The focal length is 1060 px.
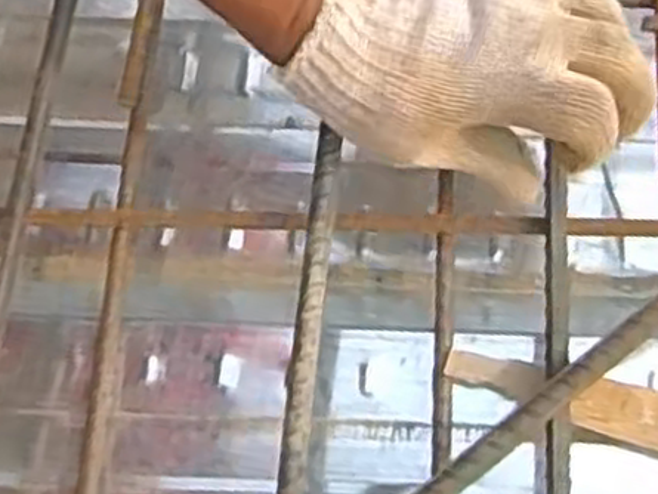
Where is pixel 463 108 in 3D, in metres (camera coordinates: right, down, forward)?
(0.054, -0.055, 0.418)

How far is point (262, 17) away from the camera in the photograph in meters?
0.416

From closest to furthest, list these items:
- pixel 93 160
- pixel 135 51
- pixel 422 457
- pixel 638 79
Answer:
pixel 638 79, pixel 422 457, pixel 135 51, pixel 93 160

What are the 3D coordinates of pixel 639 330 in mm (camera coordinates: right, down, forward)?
(133, 36, 445)

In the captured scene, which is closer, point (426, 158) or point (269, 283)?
point (426, 158)

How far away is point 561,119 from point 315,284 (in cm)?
12.7

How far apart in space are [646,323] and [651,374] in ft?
0.138

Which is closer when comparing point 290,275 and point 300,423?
point 300,423

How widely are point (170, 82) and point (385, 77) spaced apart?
0.734 feet

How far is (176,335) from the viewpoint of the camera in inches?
19.98

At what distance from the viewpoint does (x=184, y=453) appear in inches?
19.37

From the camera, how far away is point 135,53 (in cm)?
53.1

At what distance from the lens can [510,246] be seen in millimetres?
552

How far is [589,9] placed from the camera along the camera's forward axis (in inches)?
16.74

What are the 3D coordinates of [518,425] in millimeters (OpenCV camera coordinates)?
(79, 74, 443)

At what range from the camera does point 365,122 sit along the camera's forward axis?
43.3 cm

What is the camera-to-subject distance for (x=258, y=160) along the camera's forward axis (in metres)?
0.585

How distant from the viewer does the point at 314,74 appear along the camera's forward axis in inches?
16.73

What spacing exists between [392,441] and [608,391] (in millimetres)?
99

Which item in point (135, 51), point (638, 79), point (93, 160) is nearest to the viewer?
point (638, 79)

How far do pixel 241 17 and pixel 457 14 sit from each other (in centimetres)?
8.6

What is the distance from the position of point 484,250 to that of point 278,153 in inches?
4.92
